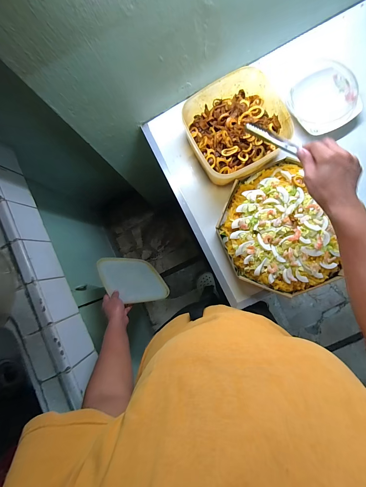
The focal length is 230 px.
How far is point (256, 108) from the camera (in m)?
0.52
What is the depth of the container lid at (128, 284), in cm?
76.1
